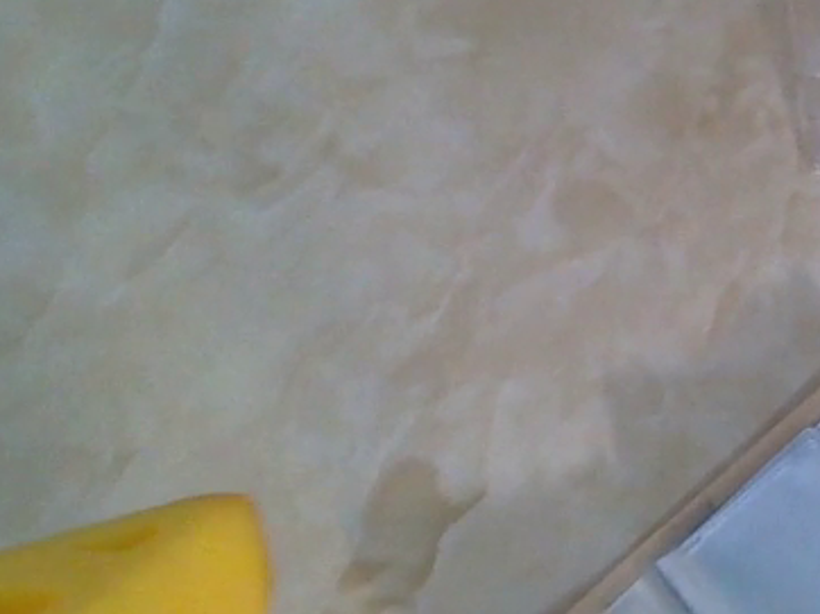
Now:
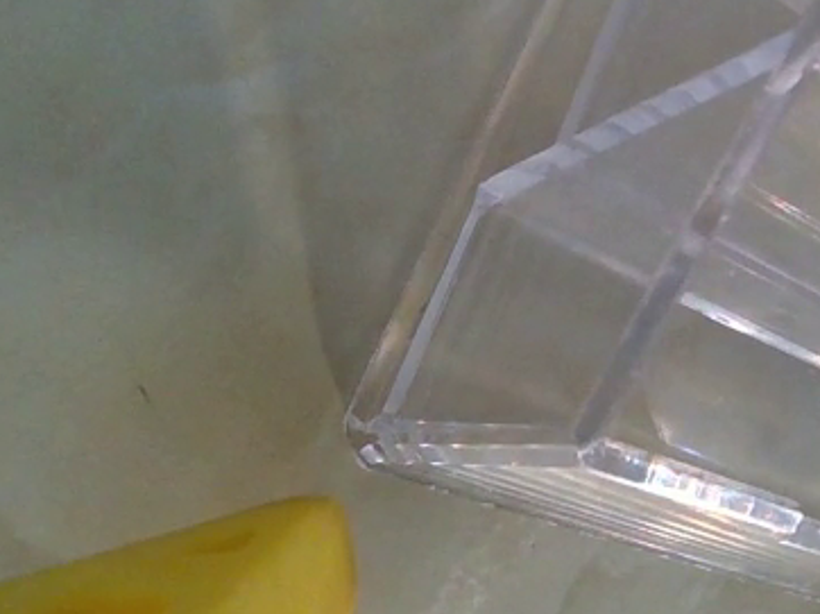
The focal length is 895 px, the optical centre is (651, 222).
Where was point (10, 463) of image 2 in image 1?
[602, 130]
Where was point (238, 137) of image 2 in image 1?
[656, 35]
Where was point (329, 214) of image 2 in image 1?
[685, 58]
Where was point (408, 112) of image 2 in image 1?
[706, 26]
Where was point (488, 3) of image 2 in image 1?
out of view
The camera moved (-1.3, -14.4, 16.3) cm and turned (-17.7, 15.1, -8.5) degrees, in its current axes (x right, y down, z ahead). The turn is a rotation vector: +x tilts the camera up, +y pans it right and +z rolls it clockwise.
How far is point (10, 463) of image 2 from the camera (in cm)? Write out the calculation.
Match in image 1: (602, 130)
Lens distortion: too large to triangulate
Depth ≈ 8.6 cm
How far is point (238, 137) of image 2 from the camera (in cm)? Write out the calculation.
Match in image 1: (656, 35)
Lens distortion: small
Corrected for the turn = (656, 35) rotated by (17.7, -15.1, 8.5) degrees = (455, -313)
Shift in y = -313 - 137 = -450 px
Pixels from centre = -313 - 222 = -535 px
Depth = (focal length × move down - pixels from centre × move ahead) / shift = (895 × (-14.4) - (-535) × 16.3) / (-450) = (-12888 - (-8720.5)) / (-450) = -4167.5 / (-450) = 9.3 cm
